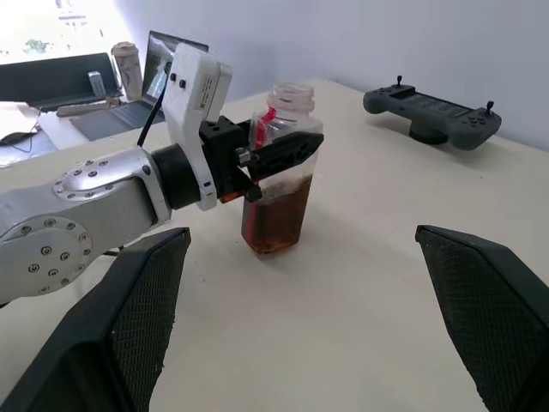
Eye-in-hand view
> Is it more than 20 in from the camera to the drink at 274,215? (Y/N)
N
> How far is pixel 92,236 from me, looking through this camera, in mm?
215 mm
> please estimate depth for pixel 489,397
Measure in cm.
7.0 cm
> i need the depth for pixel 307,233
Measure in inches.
14.5 in
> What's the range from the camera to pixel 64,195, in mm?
208 mm
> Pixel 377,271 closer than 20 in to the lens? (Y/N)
Y
